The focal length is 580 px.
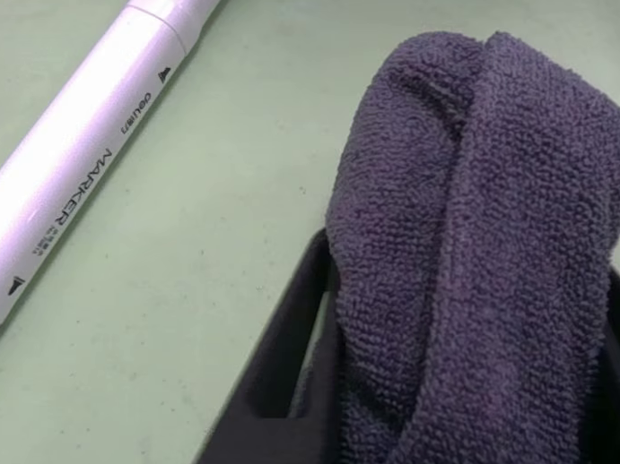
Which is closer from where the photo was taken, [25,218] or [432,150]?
[432,150]

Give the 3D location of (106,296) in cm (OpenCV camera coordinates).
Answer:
(-4.6, 1.5, 14.3)

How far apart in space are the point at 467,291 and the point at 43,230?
0.097 metres

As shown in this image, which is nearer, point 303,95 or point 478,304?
point 478,304

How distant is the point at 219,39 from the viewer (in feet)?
0.545

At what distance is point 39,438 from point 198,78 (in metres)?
0.095

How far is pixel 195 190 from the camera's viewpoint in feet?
0.493

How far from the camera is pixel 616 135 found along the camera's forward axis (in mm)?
103

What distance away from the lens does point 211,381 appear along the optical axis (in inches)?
5.21

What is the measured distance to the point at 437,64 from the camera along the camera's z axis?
112mm

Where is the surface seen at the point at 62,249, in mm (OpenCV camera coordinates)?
(-58, 4, 148)

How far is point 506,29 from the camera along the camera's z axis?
15.8cm

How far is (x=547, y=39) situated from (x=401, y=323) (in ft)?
0.338

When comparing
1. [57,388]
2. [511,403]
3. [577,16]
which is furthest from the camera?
[577,16]

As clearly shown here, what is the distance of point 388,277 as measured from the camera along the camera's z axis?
0.102 metres

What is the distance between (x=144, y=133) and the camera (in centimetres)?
15.8

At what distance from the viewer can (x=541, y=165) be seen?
0.322 ft

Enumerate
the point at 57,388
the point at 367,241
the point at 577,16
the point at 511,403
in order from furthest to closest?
1. the point at 577,16
2. the point at 57,388
3. the point at 367,241
4. the point at 511,403

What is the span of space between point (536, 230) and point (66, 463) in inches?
4.27

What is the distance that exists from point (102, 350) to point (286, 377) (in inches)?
2.20

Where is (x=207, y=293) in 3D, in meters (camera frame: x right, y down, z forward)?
(-0.023, 0.014, 0.140)

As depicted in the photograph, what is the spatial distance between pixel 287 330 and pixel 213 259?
0.042m

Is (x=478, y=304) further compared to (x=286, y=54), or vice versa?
(x=286, y=54)
